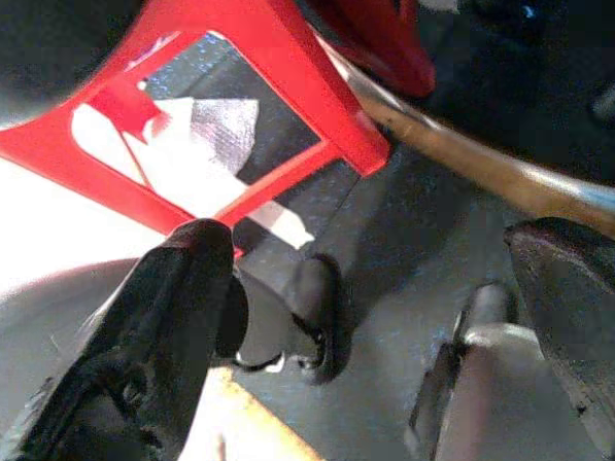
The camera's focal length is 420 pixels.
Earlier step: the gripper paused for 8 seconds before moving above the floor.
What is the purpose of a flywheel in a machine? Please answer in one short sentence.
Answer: A flywheel stores rotational energy and helps to keep the machine's speed steady.
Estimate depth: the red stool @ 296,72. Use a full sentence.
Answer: Relative to the camera, the red stool @ 296,72 sits at a depth of 14.7 inches.
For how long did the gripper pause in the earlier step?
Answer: The gripper paused for 8 seconds.
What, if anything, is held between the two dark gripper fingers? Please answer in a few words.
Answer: Nothing; the gripper is empty.
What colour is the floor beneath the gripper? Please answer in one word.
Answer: Black
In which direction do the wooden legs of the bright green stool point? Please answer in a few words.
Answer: The stool-like object is red, not green.
